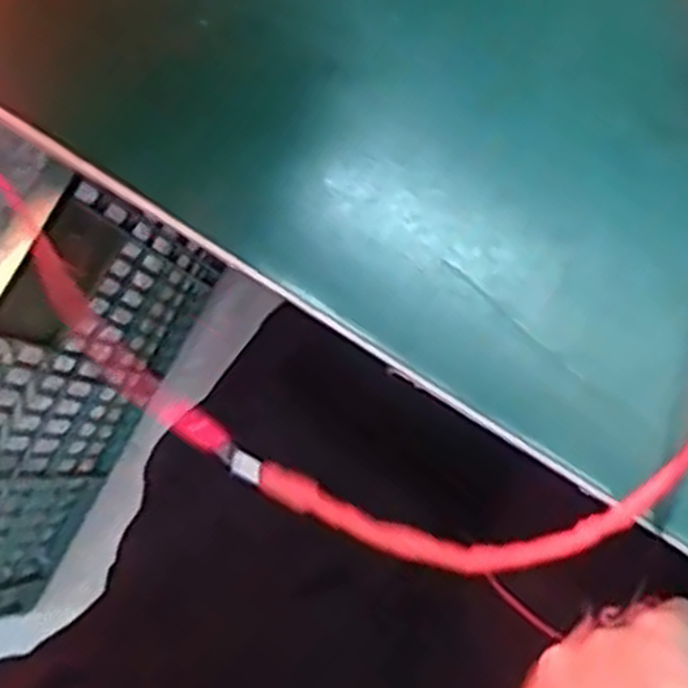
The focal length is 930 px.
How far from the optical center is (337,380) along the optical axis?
0.606 metres

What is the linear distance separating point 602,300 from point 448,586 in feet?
0.694

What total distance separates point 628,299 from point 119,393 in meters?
0.807

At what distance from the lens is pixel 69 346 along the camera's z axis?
33.07 inches

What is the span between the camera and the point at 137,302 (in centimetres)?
95.0

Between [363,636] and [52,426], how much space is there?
0.550 m

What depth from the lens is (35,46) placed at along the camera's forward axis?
0.441 meters

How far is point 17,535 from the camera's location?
97.9cm

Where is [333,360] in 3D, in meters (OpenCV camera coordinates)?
(-0.005, 0.009, 0.601)

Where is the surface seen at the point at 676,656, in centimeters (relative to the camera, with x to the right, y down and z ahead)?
(9.8, 9.0, 27.7)

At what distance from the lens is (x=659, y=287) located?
278 mm

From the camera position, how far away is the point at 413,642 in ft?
1.436

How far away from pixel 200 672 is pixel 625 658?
190mm

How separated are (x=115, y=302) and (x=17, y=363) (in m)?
0.135

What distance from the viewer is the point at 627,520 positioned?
0.871ft

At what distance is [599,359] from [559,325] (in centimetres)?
1.6

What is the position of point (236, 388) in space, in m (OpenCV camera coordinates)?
(-0.064, 0.025, 0.598)

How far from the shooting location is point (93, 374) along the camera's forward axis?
3.044 ft
